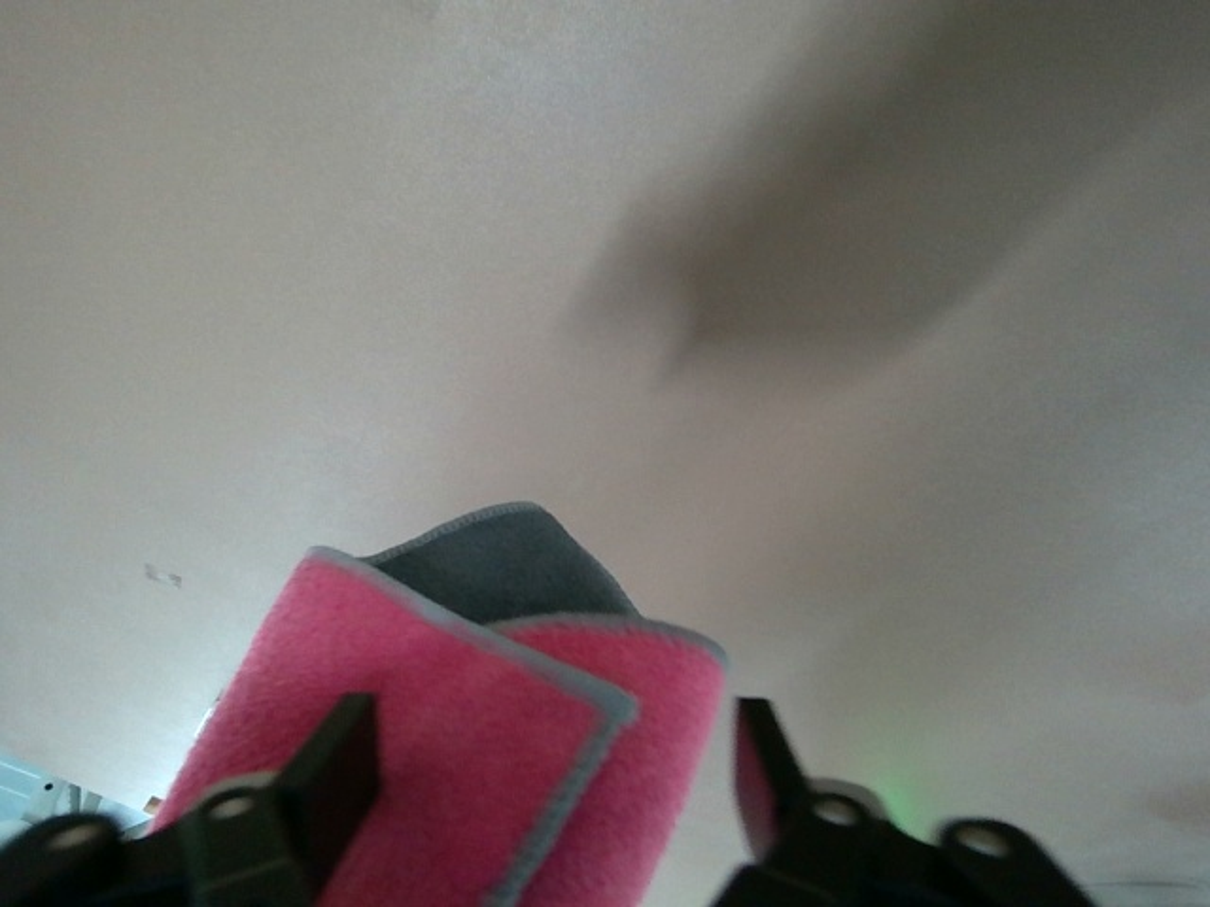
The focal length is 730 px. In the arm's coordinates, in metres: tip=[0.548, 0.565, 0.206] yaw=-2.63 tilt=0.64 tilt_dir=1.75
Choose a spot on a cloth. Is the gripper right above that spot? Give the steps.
Cloth: pixel (473, 728)
Where the gripper would land: (561, 722)
Error right in the image ≈ -0.015 m
Error up in the image ≈ 0.013 m
Image right, in the arm's axes = (cos(yaw), sin(yaw)) = (cos(-2.63), sin(-2.63)) = (-0.872, -0.490)
Image up, in the arm's axes = (-sin(yaw), cos(yaw)) = (0.490, -0.872)
Move = error right * image right + error up * image up = -0.015 * (-0.872, -0.490) + 0.013 * (0.490, -0.872) = (0.019, -0.004) m
New position = tip + move = (0.548, 0.565) + (0.019, -0.004) = (0.567, 0.561) m
Distance to move = sqrt(0.019^2 + (-0.004)^2) = 0.019 m
Lined up (within 0.02 m)? 0.019 < 0.02, so yes
